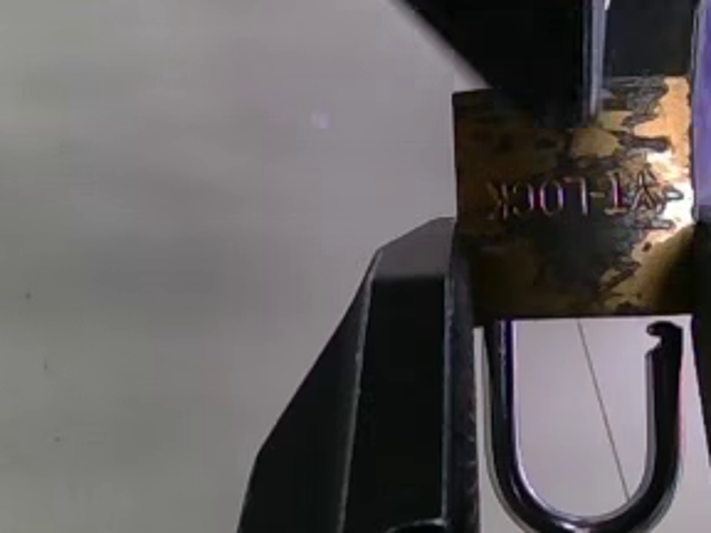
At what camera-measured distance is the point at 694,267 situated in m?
0.092

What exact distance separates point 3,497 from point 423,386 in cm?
13.9

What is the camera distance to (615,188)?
9.3cm

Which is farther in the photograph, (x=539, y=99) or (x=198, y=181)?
(x=198, y=181)

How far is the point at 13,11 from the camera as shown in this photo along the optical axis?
23.2cm

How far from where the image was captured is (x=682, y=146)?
0.093m

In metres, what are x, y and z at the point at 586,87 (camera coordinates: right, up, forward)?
(0.022, 0.017, 0.091)

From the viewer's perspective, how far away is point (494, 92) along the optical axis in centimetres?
9.5

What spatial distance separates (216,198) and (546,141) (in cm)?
16.1

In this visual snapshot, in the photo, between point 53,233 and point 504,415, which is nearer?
point 504,415

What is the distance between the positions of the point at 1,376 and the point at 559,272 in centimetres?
13.5

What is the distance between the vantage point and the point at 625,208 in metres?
0.093

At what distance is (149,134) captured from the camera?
0.242m

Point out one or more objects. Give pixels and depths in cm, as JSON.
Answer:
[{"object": "brass padlock", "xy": [571, 198], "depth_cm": 9.4}]

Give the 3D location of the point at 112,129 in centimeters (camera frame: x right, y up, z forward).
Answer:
(-5.7, 3.3, 23.6)

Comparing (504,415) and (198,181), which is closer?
(504,415)

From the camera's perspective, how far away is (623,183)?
0.306 ft
